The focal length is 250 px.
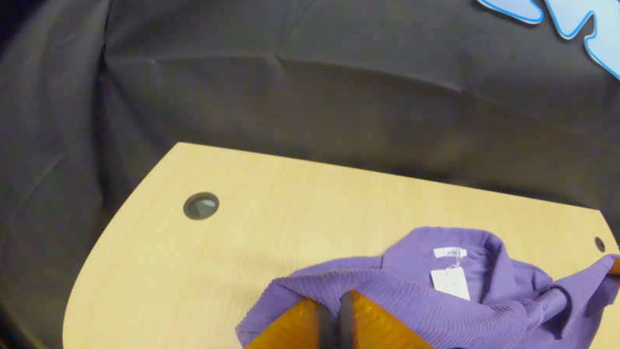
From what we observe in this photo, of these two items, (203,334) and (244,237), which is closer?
(203,334)

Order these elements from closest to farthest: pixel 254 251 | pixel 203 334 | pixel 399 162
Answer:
1. pixel 203 334
2. pixel 254 251
3. pixel 399 162

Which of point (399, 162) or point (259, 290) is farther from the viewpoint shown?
point (399, 162)

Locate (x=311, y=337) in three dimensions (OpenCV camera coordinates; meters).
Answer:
(-0.002, 0.081, 0.087)

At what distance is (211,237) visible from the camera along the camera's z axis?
12.67 inches

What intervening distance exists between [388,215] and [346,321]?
29.6 cm

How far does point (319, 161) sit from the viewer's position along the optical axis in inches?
19.31

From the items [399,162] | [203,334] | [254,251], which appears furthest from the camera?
[399,162]

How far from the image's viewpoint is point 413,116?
379 mm

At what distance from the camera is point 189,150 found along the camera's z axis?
1.540 feet

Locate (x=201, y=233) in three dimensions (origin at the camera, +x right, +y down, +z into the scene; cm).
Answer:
(-15.9, 9.4, 32.6)

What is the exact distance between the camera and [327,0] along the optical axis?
0.280 m

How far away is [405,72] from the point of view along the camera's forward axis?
33.1 centimetres

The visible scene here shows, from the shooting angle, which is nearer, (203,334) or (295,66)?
(203,334)

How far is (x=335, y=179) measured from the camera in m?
0.429

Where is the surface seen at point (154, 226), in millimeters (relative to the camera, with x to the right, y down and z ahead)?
(-245, 87, 322)

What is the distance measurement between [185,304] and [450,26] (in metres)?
0.557

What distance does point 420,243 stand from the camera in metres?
0.310

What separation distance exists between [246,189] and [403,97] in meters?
0.309

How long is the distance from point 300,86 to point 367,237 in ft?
0.965

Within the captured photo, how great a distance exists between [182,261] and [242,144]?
0.990 feet

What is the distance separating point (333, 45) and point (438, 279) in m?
0.410

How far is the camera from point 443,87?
1.078 feet
